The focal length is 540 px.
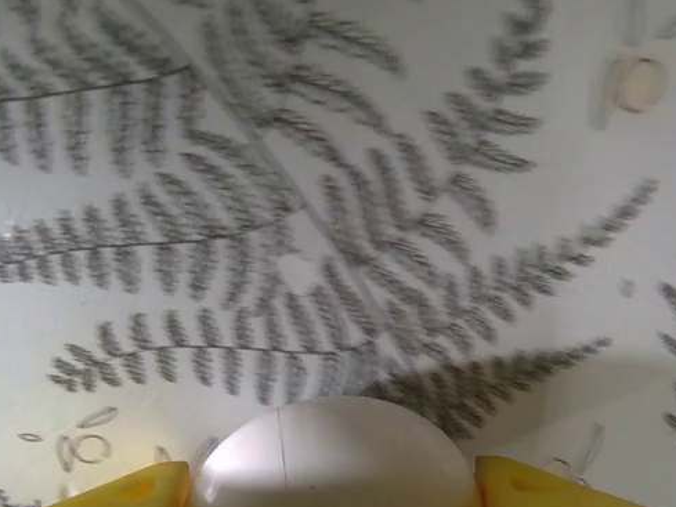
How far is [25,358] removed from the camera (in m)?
0.082

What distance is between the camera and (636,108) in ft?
0.274

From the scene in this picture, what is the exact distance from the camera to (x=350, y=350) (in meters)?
0.090

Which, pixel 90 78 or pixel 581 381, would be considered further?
pixel 581 381

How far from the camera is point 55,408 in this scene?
0.280 feet

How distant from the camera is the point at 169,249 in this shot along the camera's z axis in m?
0.080

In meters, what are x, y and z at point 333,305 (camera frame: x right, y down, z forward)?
(-0.001, 0.008, 0.087)

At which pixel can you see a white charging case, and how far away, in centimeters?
(332, 492), 7.5 centimeters

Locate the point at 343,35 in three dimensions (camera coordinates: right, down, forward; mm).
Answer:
(1, -29, 74)

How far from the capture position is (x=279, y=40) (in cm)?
7.3

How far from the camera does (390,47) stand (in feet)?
0.247

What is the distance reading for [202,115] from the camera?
0.074 meters

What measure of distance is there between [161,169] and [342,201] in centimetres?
2.6

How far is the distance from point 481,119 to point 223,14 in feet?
0.127

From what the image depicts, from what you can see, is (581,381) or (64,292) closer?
(64,292)

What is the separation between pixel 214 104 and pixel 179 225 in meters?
0.018

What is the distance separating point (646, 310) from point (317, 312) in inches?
2.32

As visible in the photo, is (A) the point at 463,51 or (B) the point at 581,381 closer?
(A) the point at 463,51
